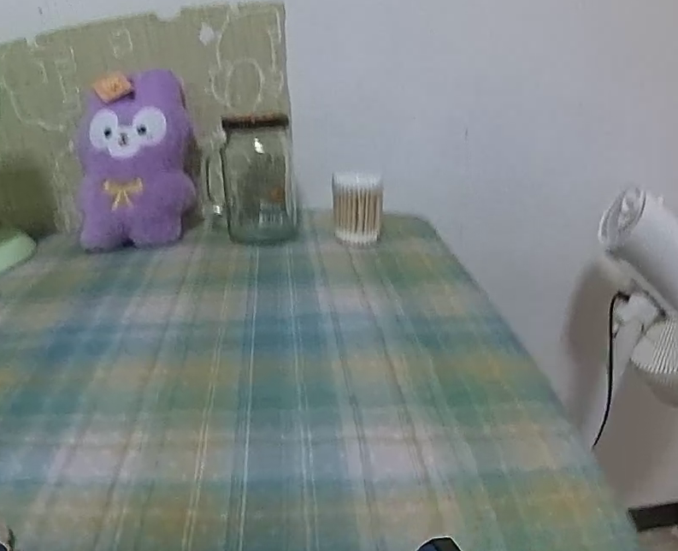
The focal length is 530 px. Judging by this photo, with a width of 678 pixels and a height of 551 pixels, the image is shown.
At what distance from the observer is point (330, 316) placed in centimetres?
41.6

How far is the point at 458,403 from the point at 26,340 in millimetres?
333

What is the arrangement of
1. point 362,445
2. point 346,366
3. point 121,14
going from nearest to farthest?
point 362,445, point 346,366, point 121,14

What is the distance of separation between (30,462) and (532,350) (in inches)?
29.22

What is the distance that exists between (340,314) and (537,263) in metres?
0.449

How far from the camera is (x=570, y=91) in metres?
0.664

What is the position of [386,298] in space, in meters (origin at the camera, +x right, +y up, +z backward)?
(0.040, -0.018, -0.452)

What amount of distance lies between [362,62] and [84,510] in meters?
0.584

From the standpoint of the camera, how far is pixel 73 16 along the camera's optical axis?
1.812 ft

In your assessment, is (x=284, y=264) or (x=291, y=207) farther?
(x=291, y=207)

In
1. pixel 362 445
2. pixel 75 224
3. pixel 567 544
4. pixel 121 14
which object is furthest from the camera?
pixel 75 224

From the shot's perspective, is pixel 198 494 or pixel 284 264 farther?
pixel 284 264

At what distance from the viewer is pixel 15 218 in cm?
63.5

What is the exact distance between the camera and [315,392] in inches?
12.56

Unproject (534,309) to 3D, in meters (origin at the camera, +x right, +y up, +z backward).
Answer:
(0.305, -0.038, -0.779)

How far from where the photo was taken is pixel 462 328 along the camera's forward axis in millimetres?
410

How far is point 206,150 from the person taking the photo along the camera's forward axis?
2.113 ft

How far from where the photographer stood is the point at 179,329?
0.390m

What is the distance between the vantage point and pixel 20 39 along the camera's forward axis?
0.549 m

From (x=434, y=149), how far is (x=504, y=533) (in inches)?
21.23

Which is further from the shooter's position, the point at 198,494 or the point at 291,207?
the point at 291,207

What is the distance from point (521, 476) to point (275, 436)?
0.455 feet

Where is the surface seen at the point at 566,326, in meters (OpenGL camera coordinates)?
(0.370, -0.062, -0.796)
